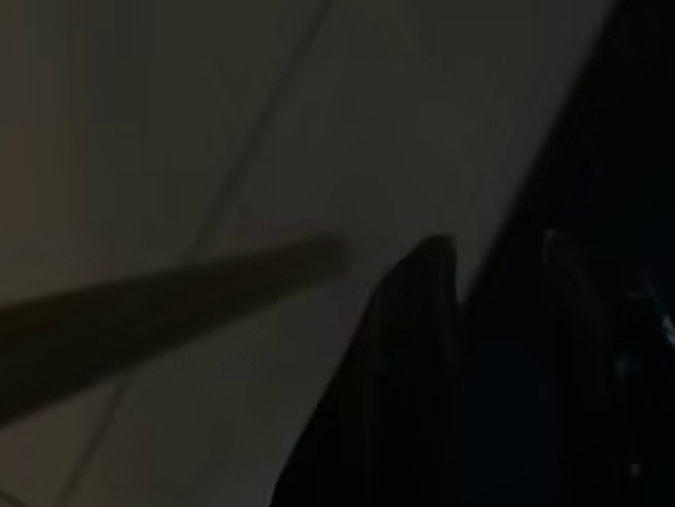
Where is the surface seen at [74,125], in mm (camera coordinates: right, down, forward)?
(-209, -104, 836)

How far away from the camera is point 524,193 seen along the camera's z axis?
74.7cm

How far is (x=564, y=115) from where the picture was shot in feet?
2.445

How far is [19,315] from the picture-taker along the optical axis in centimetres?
42.6

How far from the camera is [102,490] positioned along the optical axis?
81.2 cm

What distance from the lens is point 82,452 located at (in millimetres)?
817

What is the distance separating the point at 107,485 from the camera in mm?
812

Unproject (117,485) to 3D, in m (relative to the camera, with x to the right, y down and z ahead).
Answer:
(-0.165, 0.175, 0.810)

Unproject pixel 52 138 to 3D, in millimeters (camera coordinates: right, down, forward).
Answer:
(-227, -95, 840)

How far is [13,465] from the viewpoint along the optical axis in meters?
0.830

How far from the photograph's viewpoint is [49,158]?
83.9cm

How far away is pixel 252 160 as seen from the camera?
0.801m
